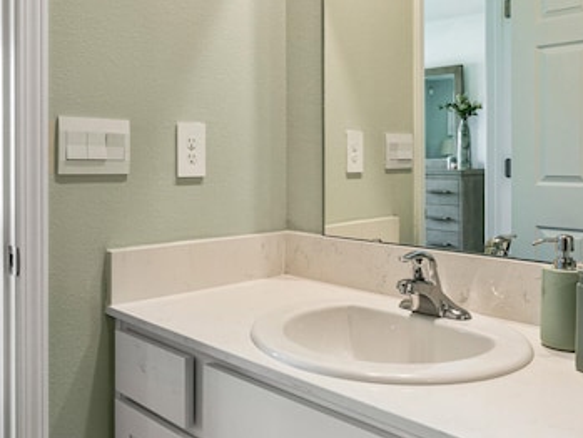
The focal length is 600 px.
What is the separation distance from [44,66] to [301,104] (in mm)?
665

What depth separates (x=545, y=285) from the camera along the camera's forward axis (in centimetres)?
97

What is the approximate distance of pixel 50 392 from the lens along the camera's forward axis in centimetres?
114

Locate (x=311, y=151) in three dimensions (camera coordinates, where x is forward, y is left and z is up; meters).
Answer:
(1.53, -0.05, 0.17)

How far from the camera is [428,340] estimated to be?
111 centimetres

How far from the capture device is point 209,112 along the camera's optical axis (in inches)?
54.2

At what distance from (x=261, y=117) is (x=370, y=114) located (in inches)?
10.5

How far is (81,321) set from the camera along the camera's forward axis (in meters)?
1.18

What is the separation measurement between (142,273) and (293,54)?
0.69 m

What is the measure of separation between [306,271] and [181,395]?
22.3 inches

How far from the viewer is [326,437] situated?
803 millimetres

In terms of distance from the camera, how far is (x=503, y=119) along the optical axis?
3.89ft

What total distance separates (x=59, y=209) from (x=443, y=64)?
2.80ft

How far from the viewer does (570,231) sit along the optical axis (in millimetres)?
1093

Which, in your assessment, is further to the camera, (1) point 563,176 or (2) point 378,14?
(2) point 378,14

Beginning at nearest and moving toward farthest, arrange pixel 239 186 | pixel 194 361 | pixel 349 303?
pixel 194 361
pixel 349 303
pixel 239 186

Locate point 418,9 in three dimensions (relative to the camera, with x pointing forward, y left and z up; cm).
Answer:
(136, -28, 47)

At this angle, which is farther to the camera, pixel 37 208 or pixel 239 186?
pixel 239 186

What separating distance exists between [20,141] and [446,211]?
861mm

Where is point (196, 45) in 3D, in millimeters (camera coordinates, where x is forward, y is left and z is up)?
(1349, 218, 394)

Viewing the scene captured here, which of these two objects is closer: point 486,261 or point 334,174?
point 486,261

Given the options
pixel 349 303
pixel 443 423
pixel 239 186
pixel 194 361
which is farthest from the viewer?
pixel 239 186

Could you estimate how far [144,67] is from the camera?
1.26 m
